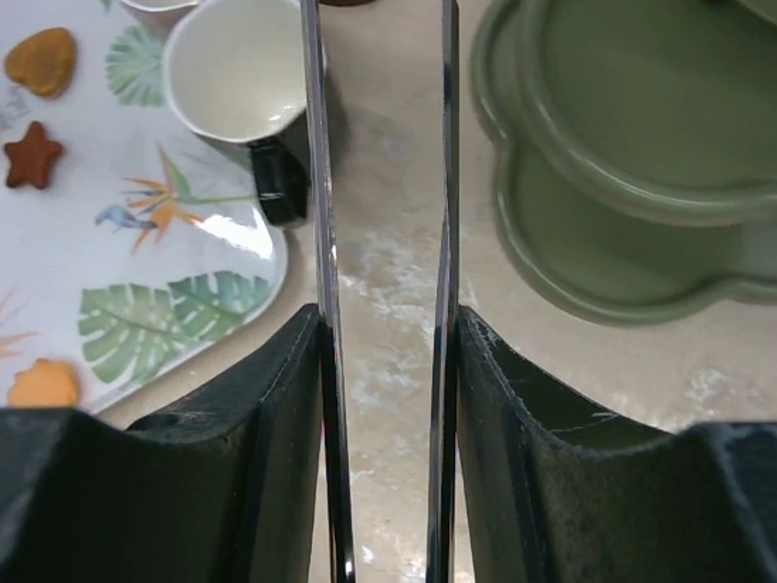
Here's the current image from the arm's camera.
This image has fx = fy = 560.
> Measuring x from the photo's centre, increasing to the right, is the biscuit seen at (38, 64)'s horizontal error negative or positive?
Negative.
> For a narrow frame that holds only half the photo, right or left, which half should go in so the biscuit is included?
Left.
